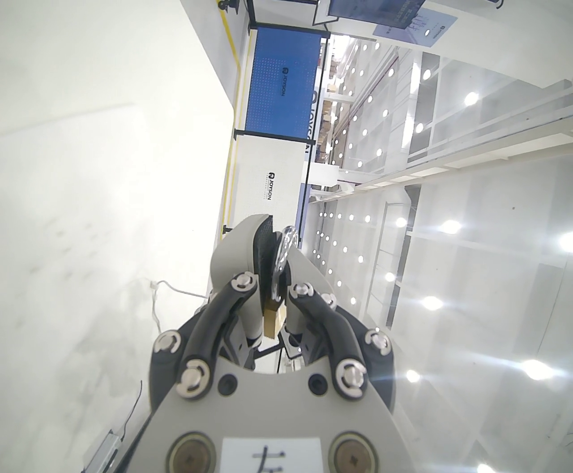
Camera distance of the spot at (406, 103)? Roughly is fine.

259 inches

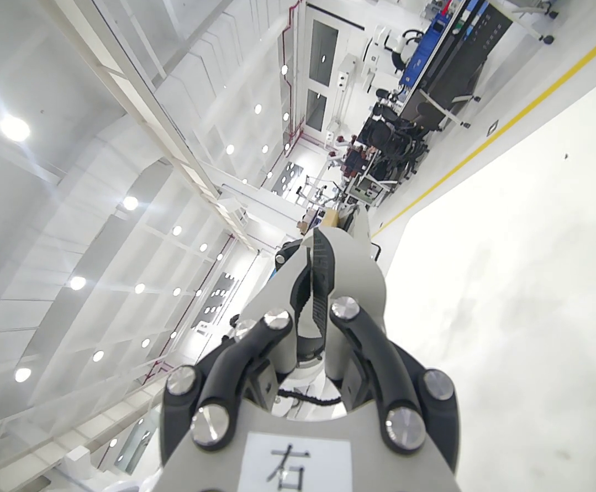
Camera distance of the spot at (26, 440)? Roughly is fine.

122 inches

